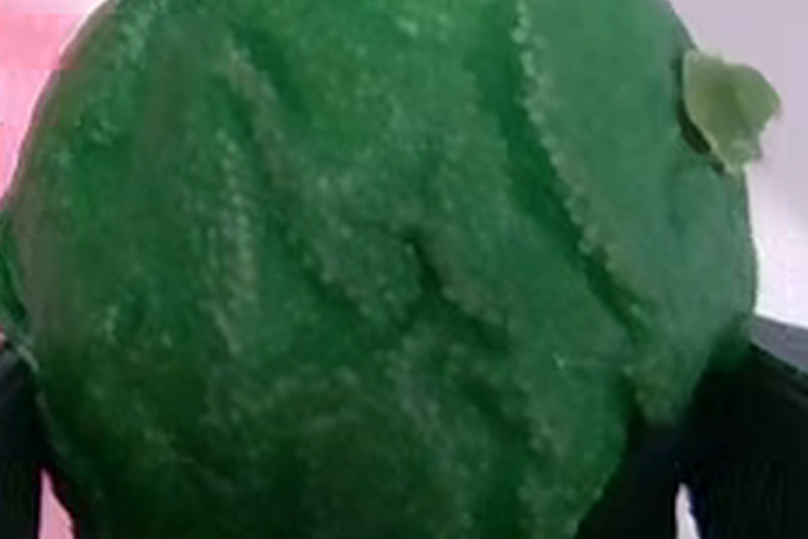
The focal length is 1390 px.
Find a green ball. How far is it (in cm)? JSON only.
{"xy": [369, 299], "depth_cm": 7.7}
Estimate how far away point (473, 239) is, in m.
0.077
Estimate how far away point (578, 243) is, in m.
0.079
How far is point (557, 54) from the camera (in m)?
0.080
